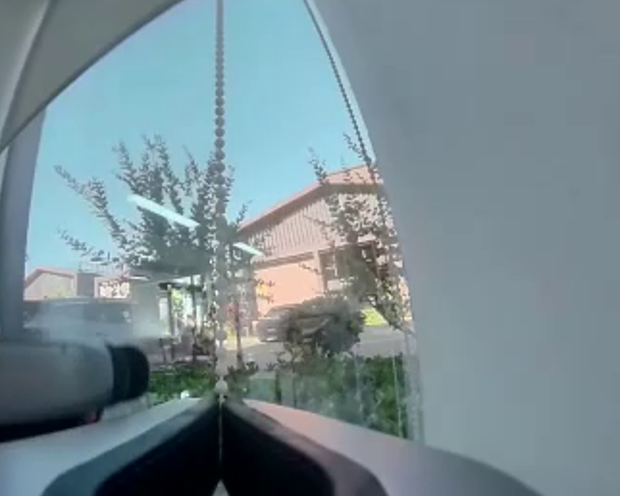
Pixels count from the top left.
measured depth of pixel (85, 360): 0.07 meters
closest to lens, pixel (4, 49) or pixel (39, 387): pixel (39, 387)
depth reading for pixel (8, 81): 0.44 meters
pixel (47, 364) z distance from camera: 0.06 meters
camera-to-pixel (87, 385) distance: 0.07 meters
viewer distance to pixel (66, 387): 0.06 meters
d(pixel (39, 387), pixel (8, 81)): 0.94 meters
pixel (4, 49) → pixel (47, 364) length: 1.01 meters
